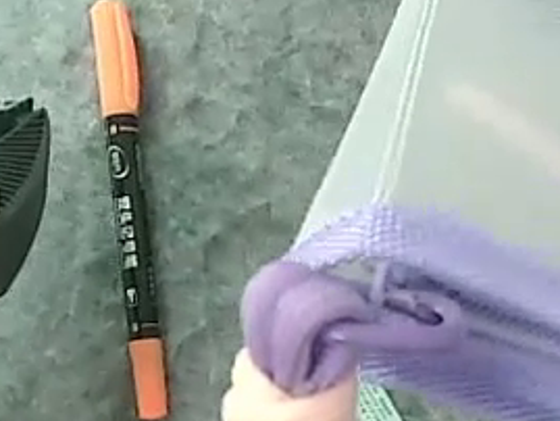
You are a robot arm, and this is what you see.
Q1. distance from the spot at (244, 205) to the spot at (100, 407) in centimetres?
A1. 8.1 cm

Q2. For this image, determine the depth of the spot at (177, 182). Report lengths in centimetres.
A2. 32.0 cm

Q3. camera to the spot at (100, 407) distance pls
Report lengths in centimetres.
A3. 30.5 cm

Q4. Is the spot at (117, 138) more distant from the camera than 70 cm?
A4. no

